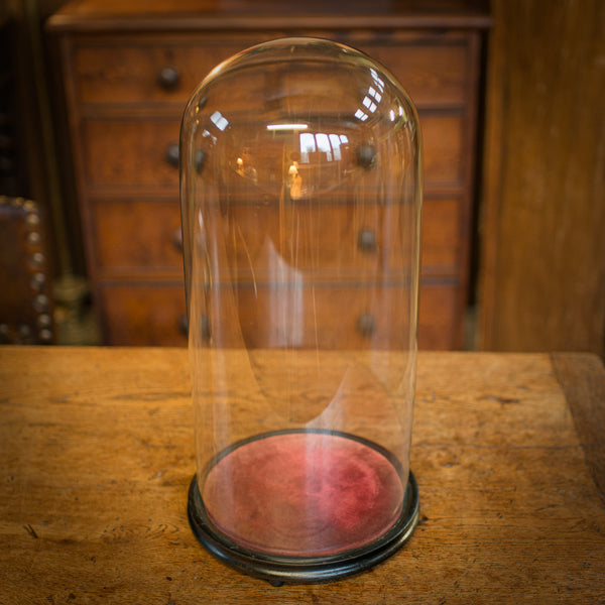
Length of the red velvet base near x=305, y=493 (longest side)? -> Around 20.3 centimetres long.
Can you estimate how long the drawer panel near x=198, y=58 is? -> I'd guess 89.8 centimetres.
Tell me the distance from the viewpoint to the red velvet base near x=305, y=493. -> I'd estimate 100.0 centimetres.
